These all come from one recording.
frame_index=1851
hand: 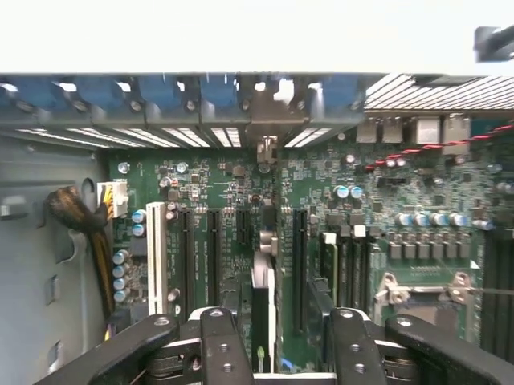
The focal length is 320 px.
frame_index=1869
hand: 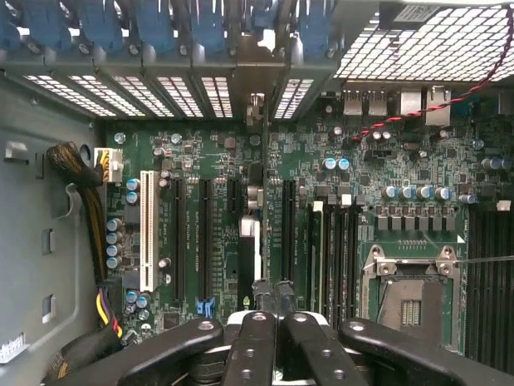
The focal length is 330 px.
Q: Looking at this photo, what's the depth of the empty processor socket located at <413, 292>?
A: 24.7 cm
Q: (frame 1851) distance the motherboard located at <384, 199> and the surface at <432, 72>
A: 16.6 cm
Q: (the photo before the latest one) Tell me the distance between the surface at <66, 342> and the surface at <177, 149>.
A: 13.9 cm
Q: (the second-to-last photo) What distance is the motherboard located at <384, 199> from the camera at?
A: 23.2 cm
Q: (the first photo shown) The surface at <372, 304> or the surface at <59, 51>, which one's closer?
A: The surface at <59, 51>
